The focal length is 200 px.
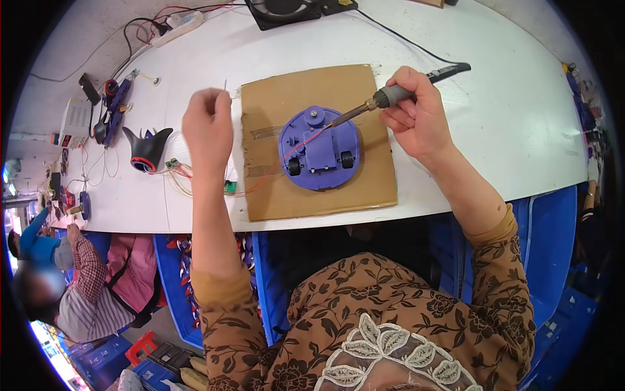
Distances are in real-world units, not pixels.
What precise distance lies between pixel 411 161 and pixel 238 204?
0.884 ft

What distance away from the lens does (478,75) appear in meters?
0.240

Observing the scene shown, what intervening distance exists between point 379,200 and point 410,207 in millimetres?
53

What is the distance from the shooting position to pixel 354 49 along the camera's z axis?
0.265 metres

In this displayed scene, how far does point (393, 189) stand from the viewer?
0.881 ft

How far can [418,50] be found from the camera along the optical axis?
0.253 meters

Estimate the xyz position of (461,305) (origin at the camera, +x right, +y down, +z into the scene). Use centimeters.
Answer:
(20.2, 14.6, 18.4)

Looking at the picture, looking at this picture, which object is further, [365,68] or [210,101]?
[365,68]

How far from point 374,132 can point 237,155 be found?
0.207 metres

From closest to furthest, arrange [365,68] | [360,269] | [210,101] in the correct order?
[210,101] → [365,68] → [360,269]

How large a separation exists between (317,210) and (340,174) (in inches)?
2.44

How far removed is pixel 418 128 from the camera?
7.44 inches

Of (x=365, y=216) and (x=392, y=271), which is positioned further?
(x=392, y=271)

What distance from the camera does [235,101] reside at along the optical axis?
286 millimetres

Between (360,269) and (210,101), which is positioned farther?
(360,269)

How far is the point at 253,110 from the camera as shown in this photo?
11.09 inches

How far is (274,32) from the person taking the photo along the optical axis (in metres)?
0.270

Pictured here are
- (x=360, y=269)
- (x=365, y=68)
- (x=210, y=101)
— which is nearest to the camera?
(x=210, y=101)

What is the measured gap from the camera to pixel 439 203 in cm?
26.3

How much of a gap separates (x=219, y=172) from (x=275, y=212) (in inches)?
4.21

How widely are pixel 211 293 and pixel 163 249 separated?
470 mm

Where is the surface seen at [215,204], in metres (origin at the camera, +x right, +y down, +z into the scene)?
(-0.115, 0.008, 0.218)

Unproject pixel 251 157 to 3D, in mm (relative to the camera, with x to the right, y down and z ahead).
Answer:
(-91, -60, 285)
